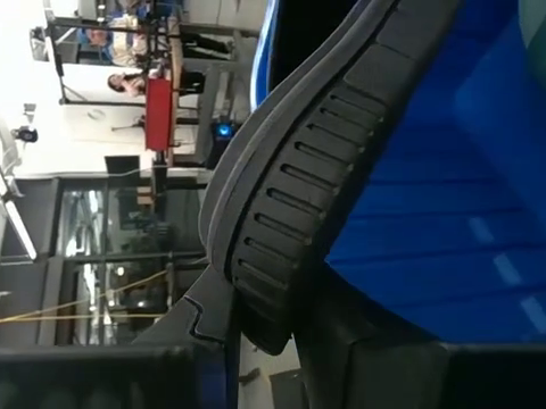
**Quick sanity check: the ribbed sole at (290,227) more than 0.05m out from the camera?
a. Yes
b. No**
a

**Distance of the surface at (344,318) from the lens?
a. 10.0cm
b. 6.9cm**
b

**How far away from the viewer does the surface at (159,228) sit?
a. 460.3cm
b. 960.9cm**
a

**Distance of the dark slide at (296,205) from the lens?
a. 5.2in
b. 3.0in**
b

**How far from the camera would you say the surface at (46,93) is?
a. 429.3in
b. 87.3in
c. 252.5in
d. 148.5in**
d

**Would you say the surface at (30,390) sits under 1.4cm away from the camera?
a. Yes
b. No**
b

